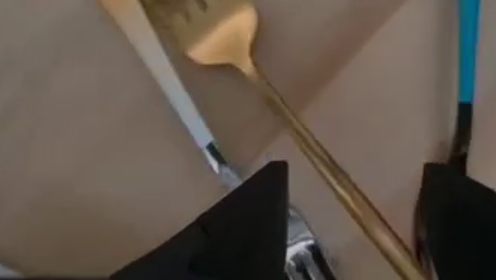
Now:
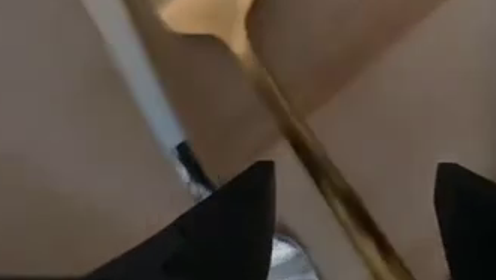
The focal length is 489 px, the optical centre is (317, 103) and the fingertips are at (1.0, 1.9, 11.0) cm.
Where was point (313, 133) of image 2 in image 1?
[306, 127]
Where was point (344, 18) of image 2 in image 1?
[315, 45]
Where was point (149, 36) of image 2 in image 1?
[182, 70]
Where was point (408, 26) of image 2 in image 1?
[358, 46]
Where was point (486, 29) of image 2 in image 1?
[411, 43]
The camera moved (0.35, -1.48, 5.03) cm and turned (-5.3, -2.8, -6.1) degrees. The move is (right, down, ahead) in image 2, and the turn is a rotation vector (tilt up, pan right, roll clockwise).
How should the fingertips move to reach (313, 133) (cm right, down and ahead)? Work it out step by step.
In image 1: (306, 127)
Lens distortion: small
Without the rotation = (306, 127) rotated by (5.3, 2.8, 6.1) degrees = (330, 82)
Shift in y = 82 - 133 = -51 px
Pixels from centre = 82 - 103 = -21 px
Depth = (focal length * move down - pixels from centre * move ahead) / shift = (489 * (-1.48) - (-21) * 5.03) / (-51) = (-723.72 - (-105.63)) / (-51) = -618.09 / (-51) = 12.1 cm
Right of the camera = (x - centre x) * depth / focal length = (313 - 317) * 12.1 / 489 = -0.1 cm
Down from the camera = (y - centre y) * depth / focal length = (133 - 103) * 12.1 / 489 = 0.7 cm
From the fingertips = (right, down, depth) - fingertips = (-0.1, 0.7, 12.1) - (1.0, 1.9, 11.0) = (-1.1, -1.2, 1.1) cm
If I closed now, would that point be between the fingertips? maybe
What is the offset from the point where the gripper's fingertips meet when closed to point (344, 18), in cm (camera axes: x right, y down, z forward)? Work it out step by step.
In image 1: (315, 45)
Lens distortion: small
Without the rotation = (315, 45) rotated by (5.3, 2.8, 6.1) degrees = (348, 0)
Shift in y = 0 - 18 = -18 px
Pixels from centre = 0 - 103 = -103 px
Depth = (focal length * move down - pixels from centre * move ahead) / shift = (489 * (-1.48) - (-103) * 5.03) / (-18) = (-723.72 - (-518.09)) / (-18) = -205.63 / (-18) = 11.4 cm
Right of the camera = (x - centre x) * depth / focal length = (344 - 317) * 11.4 / 489 = 0.6 cm
Down from the camera = (y - centre y) * depth / focal length = (18 - 103) * 11.4 / 489 = -2.0 cm
From the fingertips = (right, down, depth) - fingertips = (0.6, -2.0, 11.4) - (1.0, 1.9, 11.0) = (-0.4, -3.9, 0.4) cm
If I closed now, would that point be between the fingertips? no
